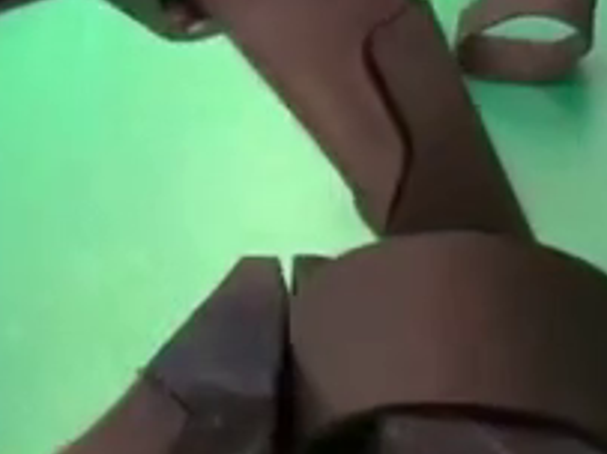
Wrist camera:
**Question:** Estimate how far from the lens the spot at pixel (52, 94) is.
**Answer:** About 15.0 in

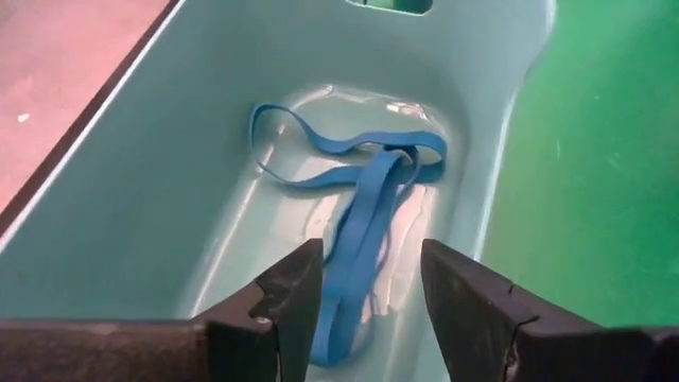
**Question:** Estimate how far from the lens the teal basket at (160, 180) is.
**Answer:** About 7.7 in

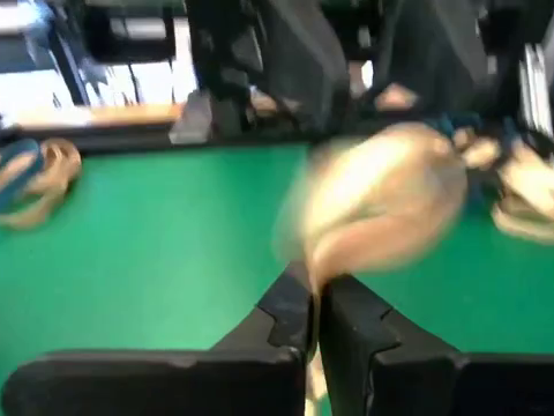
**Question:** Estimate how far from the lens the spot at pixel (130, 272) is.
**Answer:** About 13.3 in

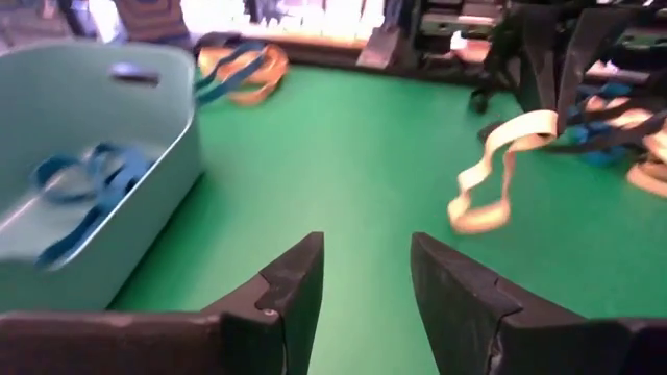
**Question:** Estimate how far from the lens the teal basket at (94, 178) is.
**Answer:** About 12.7 in

